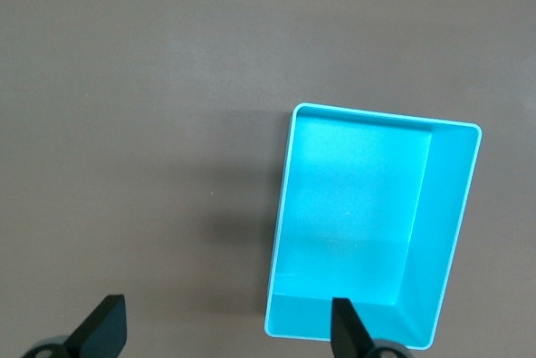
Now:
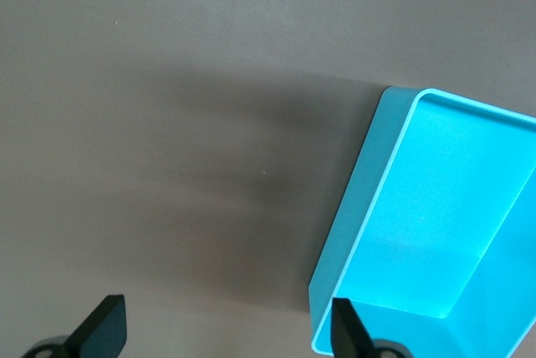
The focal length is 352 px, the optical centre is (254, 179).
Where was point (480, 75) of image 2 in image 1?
[362, 94]
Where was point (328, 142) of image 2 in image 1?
[257, 161]
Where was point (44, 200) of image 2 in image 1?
[40, 240]
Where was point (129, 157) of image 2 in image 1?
[104, 194]
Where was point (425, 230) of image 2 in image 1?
[354, 224]
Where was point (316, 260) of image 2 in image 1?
[269, 264]
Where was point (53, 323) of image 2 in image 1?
hidden
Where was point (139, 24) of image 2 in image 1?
[103, 94]
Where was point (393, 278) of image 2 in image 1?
[339, 272]
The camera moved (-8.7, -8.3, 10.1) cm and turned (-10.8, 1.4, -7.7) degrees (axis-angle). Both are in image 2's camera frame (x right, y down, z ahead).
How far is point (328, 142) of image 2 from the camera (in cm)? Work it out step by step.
In image 1: (257, 161)
Lens distortion: small
Without the rotation = (257, 161) rotated by (10.8, -1.4, 7.7) degrees = (255, 93)
Disparity in x = 255 − 328 = -73 px
Pixels from centre = 255 − 254 = 1 px
Depth = (focal length × move right − pixels from centre × move ahead) / disparity = (352 × (-8.7) − 1 × 10.1) / (-73) = (-3062.4 − 10.1) / (-73) = -3072.5 / (-73) = 42.1 cm
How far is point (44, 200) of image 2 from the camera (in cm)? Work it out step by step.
In image 1: (40, 240)
Lens distortion: small
Without the rotation = (40, 240) rotated by (10.8, -1.4, 7.7) degrees = (28, 144)
Disparity in y = 144 − 200 = -56 px
Pixels from centre = 144 − 179 = -35 px
Depth = (focal length × move down − pixels from centre × move ahead) / disparity = (352 × (-8.3) − (-35) × 10.1) / (-56) = (-2921.6 − (-353.5)) / (-56) = -2568.1 / (-56) = 45.9 cm
